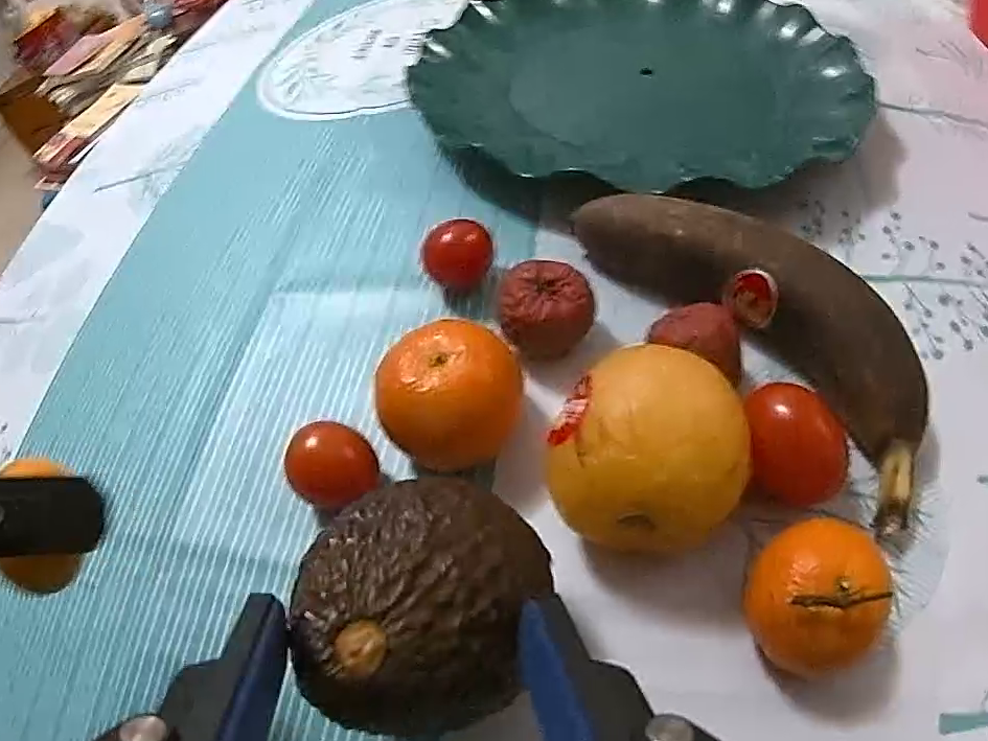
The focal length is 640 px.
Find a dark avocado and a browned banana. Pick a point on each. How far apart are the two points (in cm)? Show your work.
Dark avocado: pixel (409, 593), depth ≈ 11.2 cm
Browned banana: pixel (827, 324), depth ≈ 15.9 cm
Difference in the image plane ≈ 14.0 cm
Depth difference = 15.9 - 11.2 = 4.7 cm
Straight-line distance = sqrt(difference in the image plane^2 + depth difference^2) = sqrt(14.0^2 + 4.7^2) = 14.8 cm
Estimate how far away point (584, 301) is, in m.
0.19
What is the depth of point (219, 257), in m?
0.30
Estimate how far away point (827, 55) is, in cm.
23.3
